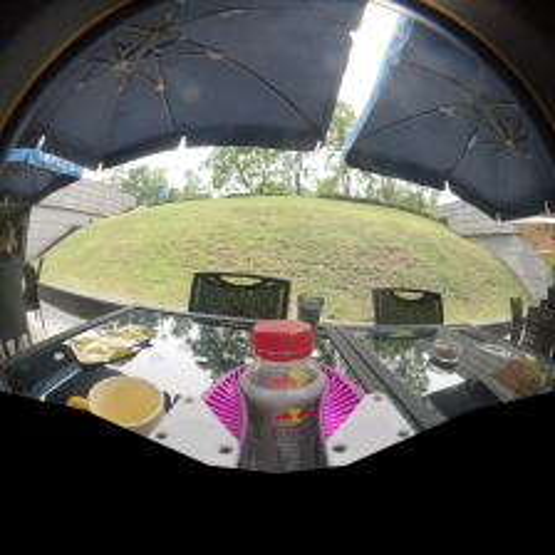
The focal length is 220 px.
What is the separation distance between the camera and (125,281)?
2943mm

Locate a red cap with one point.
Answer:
(283, 340)

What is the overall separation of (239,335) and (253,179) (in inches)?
175.68

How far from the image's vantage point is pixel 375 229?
436.2 cm

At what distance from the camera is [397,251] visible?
12.855 ft

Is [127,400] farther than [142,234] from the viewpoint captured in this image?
No

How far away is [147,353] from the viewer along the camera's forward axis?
1.292 ft

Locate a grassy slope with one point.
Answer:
[273,249]

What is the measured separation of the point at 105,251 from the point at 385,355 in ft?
16.072

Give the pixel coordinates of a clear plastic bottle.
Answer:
(283,390)

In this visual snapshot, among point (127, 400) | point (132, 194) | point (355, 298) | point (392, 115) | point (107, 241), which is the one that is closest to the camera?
point (127, 400)

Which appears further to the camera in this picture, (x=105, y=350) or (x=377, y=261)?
(x=377, y=261)

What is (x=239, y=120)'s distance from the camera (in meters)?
1.431

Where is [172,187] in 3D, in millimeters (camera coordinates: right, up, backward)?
(-2494, 2124, -4365)

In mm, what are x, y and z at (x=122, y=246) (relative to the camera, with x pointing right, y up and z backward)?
(-3156, 620, -3537)

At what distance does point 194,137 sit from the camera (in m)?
1.524

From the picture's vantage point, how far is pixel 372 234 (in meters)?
4.241

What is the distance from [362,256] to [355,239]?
1.669 feet

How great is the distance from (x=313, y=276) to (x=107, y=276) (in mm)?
3605

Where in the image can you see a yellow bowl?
[125,397]

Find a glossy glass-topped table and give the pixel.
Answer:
[174, 348]

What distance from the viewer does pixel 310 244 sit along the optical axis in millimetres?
3868
